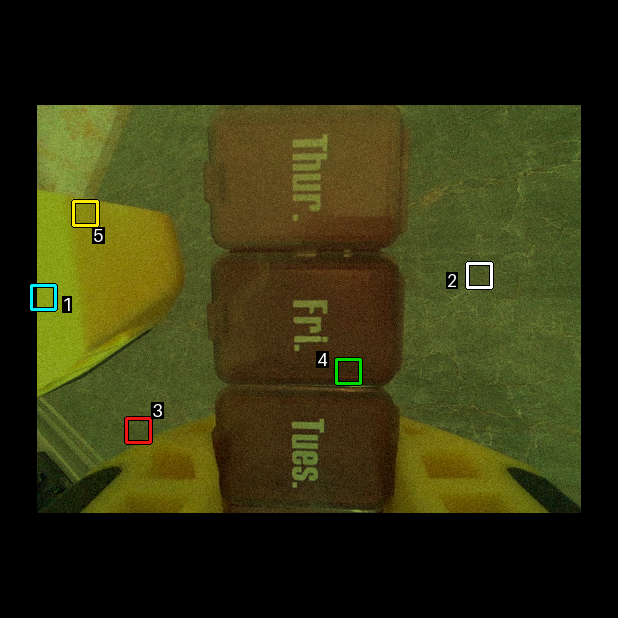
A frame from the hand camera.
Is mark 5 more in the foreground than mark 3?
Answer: Yes.
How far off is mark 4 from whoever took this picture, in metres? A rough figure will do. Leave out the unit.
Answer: 0.07
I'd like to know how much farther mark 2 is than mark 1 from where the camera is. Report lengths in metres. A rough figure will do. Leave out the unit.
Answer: 0.17
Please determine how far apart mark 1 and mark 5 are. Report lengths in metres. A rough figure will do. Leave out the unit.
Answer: 0.02
